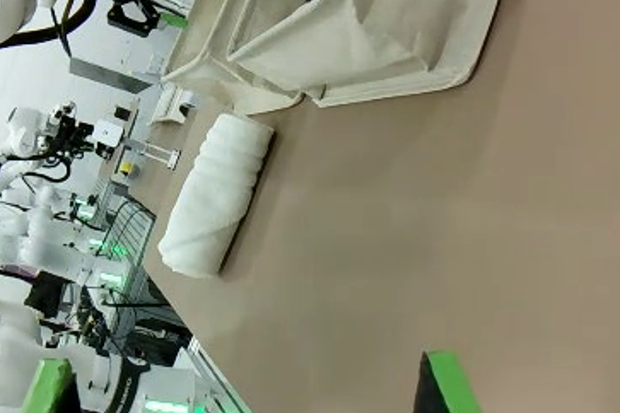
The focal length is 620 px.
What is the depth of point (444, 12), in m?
0.433
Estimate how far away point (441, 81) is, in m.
0.448
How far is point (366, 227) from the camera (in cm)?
50.0
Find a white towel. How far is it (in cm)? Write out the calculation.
Position in the image: (217, 190)
Edge pixels: (184, 273), (246, 118)
Span in the image = √((246 - 184)² + (273 - 118)²) = 167 px
True span ≈ 20.7 cm
Distance = focal length · true span / span in the image = 620 · 20.7 / 167 = 76.9 cm
